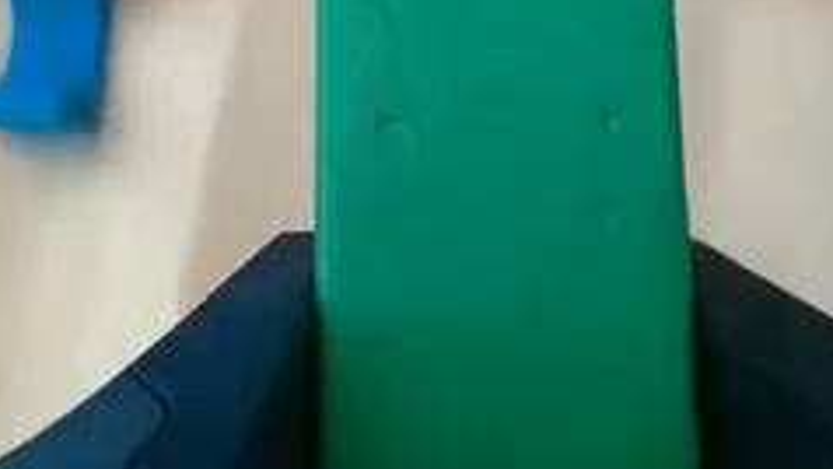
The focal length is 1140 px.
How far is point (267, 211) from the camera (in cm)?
31.4
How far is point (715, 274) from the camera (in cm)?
9.5
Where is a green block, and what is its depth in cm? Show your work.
Position in the image: (505, 348)
Edge pixels: (320, 144), (681, 136)
Size in the image = sqrt((681 - 320)**2 + (144 - 136)**2) = 361 px
Physical size ~ 2.8 cm
Depth = focal length * physical size / size in the image = 1140 * 2.8 / 361 = 8.8 cm
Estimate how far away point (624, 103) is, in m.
0.088
